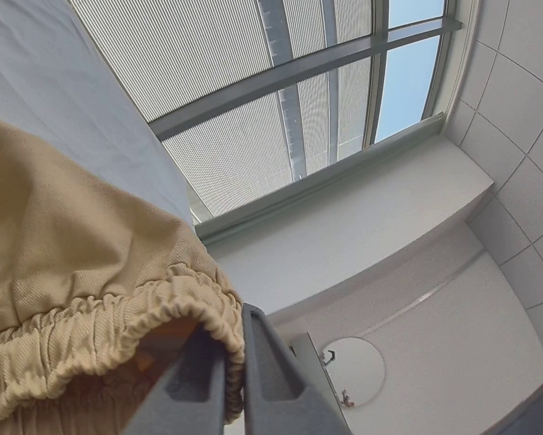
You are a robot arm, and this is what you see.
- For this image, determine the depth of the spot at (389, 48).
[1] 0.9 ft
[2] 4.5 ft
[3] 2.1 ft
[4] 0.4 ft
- 2
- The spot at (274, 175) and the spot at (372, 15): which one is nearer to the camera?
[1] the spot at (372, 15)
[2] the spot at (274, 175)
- 1
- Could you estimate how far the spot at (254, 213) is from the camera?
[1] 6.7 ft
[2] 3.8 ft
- 1
